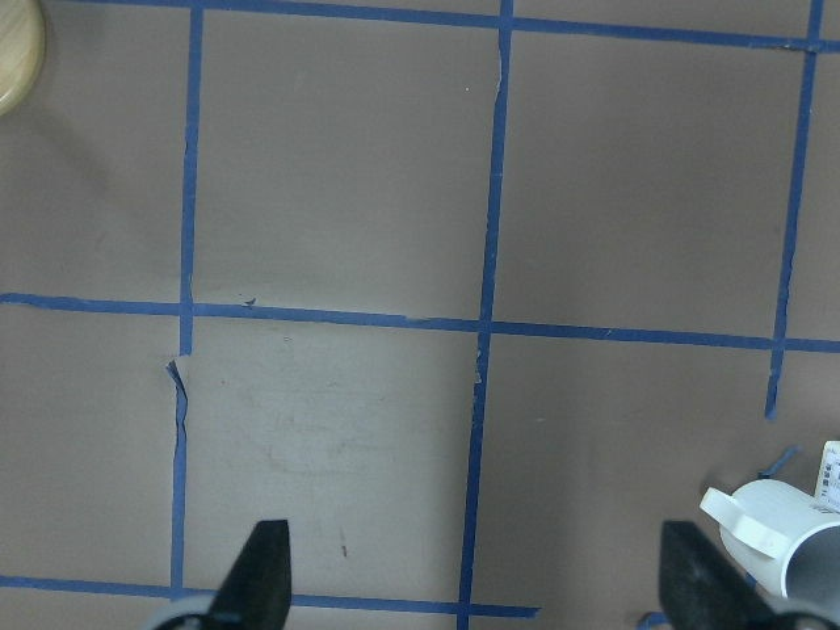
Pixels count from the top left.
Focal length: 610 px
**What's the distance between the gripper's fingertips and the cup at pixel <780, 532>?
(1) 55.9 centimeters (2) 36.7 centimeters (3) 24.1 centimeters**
2

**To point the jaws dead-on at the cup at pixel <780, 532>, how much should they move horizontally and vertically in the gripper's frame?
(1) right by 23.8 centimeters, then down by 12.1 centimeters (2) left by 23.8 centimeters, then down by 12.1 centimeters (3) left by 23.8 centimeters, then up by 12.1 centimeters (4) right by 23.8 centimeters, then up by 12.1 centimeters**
1

